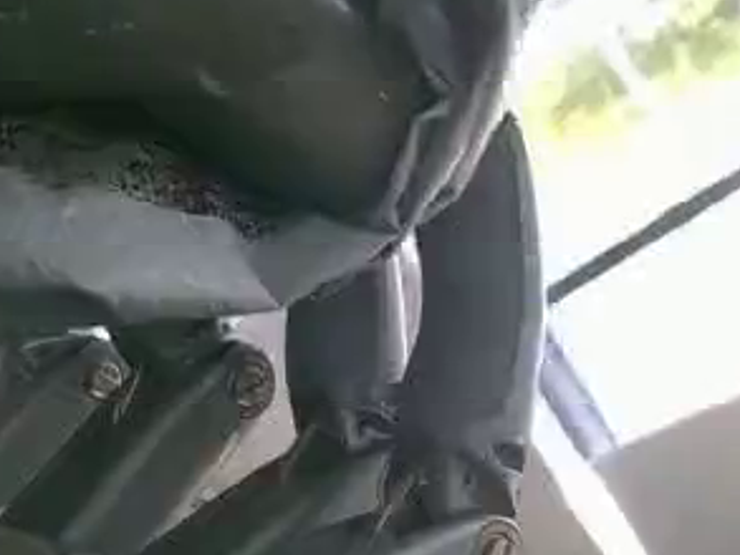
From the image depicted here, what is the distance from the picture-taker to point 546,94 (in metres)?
3.272

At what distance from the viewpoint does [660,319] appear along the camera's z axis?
3.214m

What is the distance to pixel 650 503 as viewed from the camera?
10.577 ft

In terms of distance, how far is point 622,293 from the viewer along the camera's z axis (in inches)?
129.09

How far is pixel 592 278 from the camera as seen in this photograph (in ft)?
10.906

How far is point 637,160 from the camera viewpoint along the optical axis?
3.139 m

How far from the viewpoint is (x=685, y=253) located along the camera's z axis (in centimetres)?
310.7
